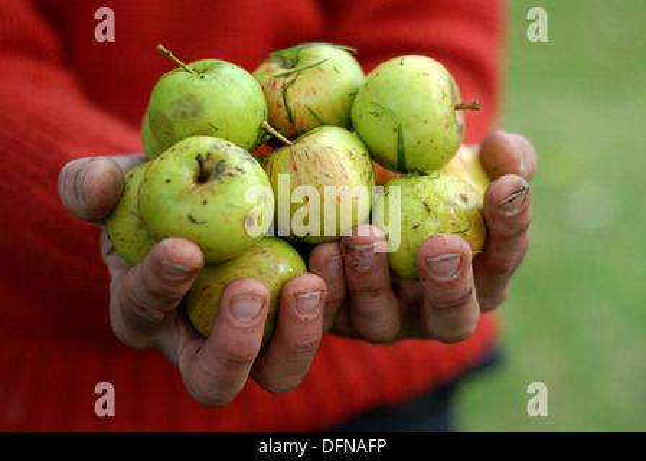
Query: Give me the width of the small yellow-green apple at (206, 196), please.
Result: Around 6.0 cm across.
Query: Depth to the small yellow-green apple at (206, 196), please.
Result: About 41.9 cm from the camera.
